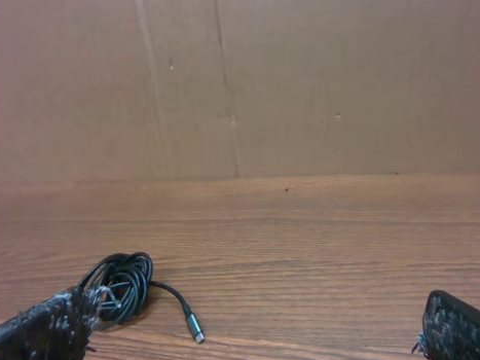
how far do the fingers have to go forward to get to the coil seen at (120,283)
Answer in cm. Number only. 20.1
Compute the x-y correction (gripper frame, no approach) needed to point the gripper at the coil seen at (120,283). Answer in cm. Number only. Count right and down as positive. [-15.1, 16.9]
